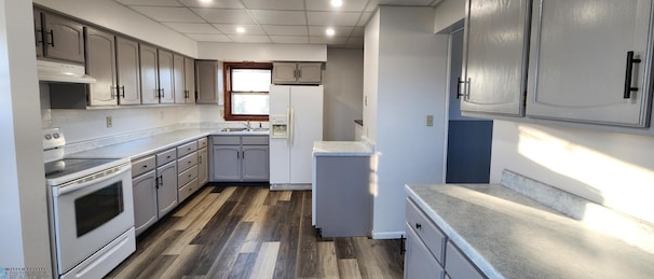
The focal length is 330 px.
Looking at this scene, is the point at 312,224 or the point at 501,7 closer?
the point at 501,7

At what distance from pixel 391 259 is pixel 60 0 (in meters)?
3.32

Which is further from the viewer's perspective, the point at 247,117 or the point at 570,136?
the point at 247,117

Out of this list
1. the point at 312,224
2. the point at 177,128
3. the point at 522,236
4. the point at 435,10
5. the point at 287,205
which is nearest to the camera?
the point at 522,236

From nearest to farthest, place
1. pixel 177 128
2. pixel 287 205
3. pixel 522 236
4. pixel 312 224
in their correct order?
pixel 522 236 → pixel 312 224 → pixel 287 205 → pixel 177 128

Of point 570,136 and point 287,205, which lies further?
point 287,205

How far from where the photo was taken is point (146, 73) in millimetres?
3754

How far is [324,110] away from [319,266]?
3.29 m

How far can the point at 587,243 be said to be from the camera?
119 cm

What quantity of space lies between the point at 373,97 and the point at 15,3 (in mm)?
2608

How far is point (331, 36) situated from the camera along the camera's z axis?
4426 millimetres

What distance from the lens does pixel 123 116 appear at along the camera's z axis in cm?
385

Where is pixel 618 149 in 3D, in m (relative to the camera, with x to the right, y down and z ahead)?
(1.14, 0.04, 1.28)

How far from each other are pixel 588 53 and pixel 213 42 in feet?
16.0

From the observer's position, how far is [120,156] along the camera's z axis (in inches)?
110

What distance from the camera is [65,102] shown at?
2.83m

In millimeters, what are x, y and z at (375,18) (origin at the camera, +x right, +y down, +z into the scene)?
(476, -1198, 3241)

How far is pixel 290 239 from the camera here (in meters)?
3.23

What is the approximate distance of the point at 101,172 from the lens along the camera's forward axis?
2408mm

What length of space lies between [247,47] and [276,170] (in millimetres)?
1940

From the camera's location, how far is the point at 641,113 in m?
0.90

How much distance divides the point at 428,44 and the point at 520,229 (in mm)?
2158

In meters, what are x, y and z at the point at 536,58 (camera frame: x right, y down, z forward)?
(0.85, -0.33, 1.32)
